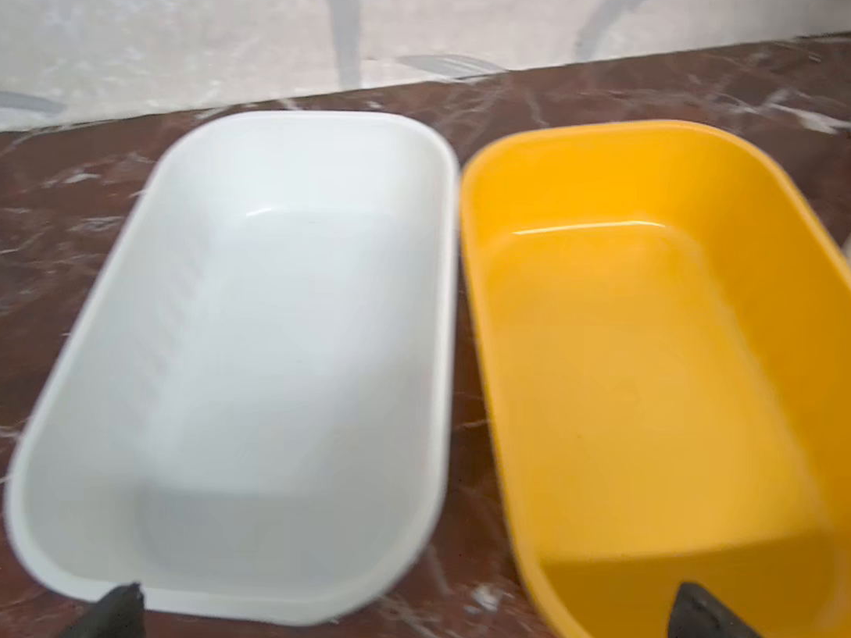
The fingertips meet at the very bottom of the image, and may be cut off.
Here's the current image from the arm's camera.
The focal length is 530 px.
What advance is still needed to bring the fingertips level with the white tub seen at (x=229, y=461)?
14.4cm
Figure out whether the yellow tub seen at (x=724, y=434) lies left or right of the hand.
right
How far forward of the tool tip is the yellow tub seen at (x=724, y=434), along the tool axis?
14.1cm
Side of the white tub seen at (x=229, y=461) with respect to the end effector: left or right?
left
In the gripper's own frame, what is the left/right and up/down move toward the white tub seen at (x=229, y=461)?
left by 8.5cm, down by 8.9cm
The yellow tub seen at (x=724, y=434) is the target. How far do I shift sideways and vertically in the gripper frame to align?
right by 15.6cm, down by 7.4cm
